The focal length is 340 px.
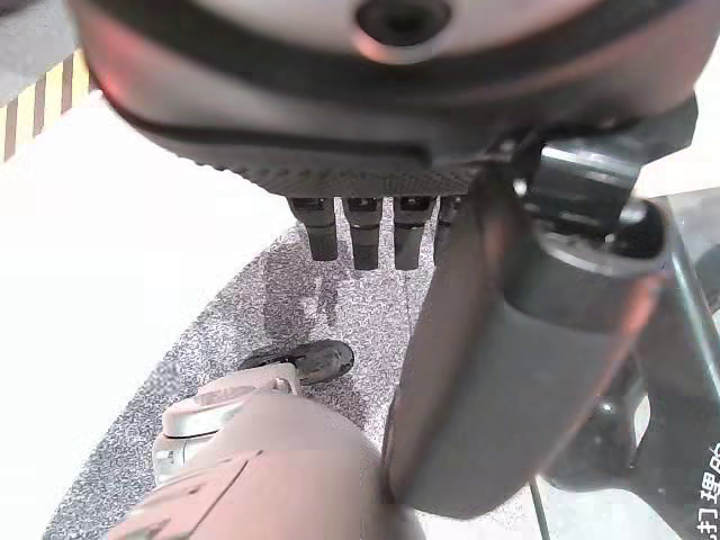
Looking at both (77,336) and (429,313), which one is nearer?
(429,313)

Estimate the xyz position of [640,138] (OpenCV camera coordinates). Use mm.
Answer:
(40, -22, 52)

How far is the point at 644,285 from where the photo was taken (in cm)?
4.7

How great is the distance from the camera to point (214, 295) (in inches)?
21.54

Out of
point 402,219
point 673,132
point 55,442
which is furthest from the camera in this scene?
point 55,442

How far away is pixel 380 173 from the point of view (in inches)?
2.76

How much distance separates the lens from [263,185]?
8.3cm

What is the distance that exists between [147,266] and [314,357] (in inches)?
11.51

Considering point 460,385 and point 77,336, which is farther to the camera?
point 77,336

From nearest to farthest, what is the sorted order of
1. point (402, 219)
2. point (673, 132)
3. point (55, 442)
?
point (673, 132), point (402, 219), point (55, 442)

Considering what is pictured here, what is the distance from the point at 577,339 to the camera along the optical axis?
5.1 cm

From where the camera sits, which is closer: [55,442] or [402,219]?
[402,219]

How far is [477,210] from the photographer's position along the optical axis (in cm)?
5.8

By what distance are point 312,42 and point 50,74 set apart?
74.4cm

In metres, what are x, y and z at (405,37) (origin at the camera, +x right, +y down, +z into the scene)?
(0.004, -0.032, 0.045)

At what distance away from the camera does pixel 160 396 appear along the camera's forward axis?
520mm

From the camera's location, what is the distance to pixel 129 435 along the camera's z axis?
1.663 ft

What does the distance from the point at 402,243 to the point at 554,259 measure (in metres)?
0.13

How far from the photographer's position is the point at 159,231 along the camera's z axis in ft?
1.75

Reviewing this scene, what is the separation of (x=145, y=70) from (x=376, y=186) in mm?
46

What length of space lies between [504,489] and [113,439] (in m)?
0.62

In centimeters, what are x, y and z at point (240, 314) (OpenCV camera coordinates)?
(-22.4, 5.0, 55.5)

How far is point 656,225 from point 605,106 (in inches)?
0.76
